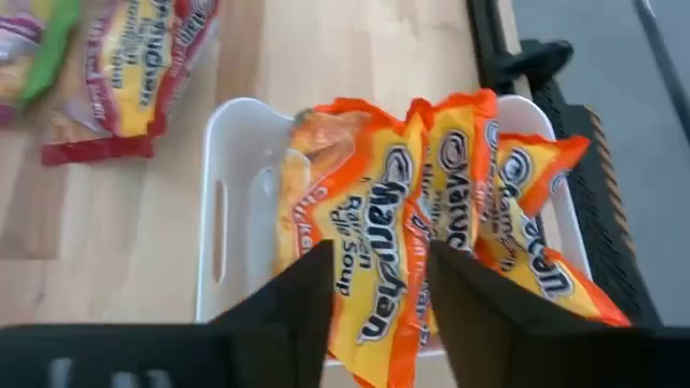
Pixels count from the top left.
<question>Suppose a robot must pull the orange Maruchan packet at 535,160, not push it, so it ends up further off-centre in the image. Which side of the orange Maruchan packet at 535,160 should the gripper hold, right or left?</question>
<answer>right</answer>
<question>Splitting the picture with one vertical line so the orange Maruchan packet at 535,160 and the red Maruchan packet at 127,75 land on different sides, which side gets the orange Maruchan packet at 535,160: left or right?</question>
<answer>right</answer>
